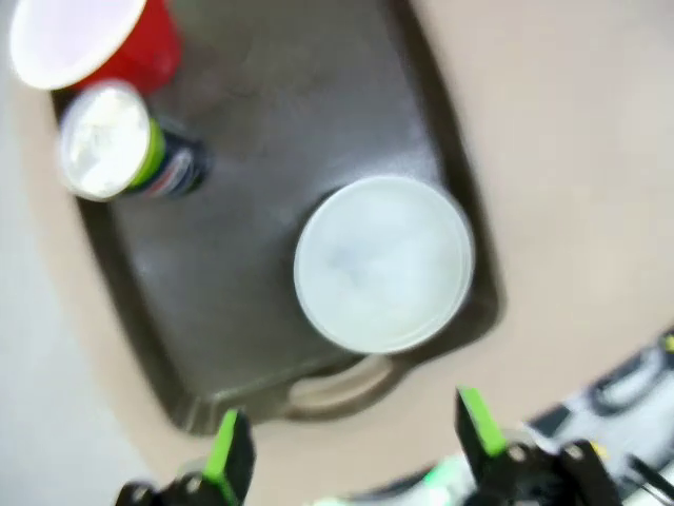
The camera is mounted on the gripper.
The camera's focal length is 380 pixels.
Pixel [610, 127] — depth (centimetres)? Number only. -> 32.6
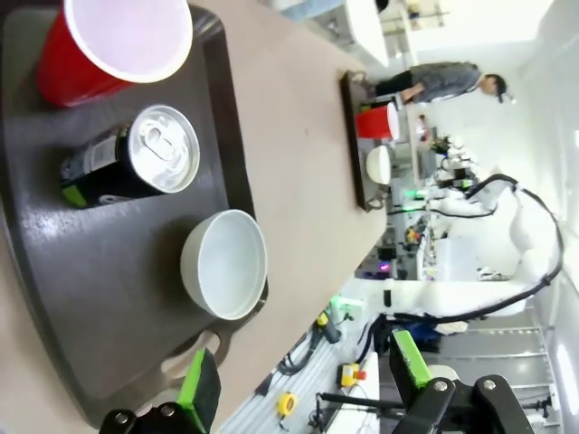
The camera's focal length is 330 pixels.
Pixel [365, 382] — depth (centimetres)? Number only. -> 111.0
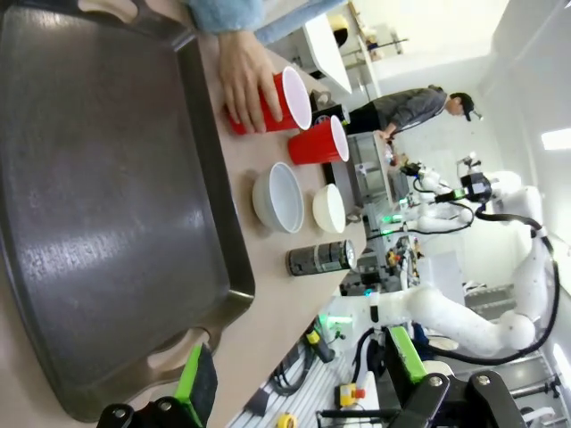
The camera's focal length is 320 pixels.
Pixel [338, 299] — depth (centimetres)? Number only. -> 109.6
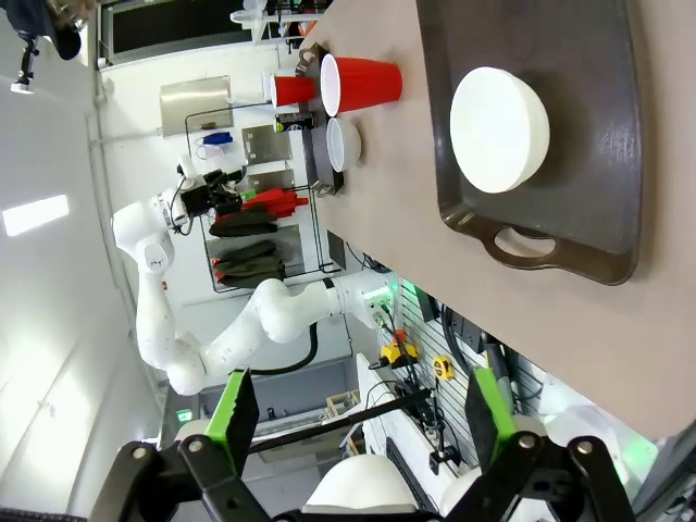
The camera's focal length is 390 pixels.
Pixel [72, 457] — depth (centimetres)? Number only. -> 196.3
